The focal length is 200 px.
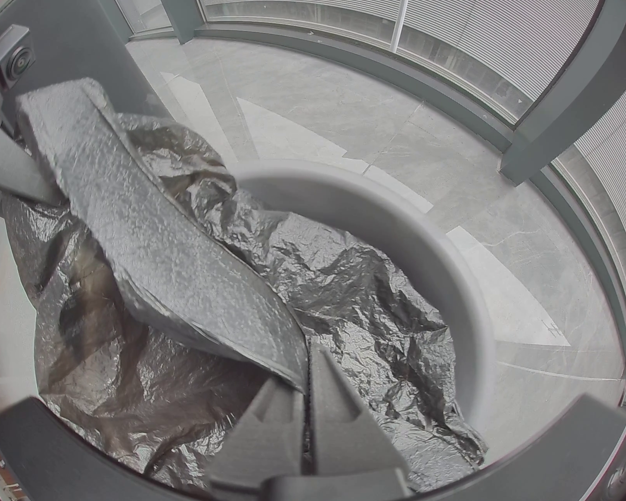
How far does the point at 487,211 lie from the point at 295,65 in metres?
0.627

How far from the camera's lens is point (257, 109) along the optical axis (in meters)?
0.405

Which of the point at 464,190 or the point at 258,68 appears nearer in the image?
the point at 464,190

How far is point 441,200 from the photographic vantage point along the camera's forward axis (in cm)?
32.1

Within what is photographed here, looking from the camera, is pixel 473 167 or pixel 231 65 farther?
pixel 231 65

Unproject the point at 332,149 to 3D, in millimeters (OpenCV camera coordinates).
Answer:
(37, -189, 352)

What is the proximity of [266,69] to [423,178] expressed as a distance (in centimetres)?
54.5

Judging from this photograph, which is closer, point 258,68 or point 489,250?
point 489,250

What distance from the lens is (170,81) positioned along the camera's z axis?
48.2 cm

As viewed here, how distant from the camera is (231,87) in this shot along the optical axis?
441 mm

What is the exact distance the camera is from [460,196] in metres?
0.322

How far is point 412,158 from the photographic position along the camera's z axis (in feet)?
1.126

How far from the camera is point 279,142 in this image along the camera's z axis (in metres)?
0.364

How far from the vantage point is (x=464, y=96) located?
13.41 inches

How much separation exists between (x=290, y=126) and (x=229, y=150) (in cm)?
13.9

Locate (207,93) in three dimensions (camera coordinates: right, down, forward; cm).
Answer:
(-30.5, -45.6, 44.1)

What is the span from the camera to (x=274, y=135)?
37.1cm

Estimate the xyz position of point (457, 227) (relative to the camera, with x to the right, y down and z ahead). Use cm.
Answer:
(25.5, -3.8, 30.8)

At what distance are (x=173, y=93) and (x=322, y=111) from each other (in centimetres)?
53.2

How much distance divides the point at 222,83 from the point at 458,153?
658mm

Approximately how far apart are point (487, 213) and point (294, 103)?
0.477 m
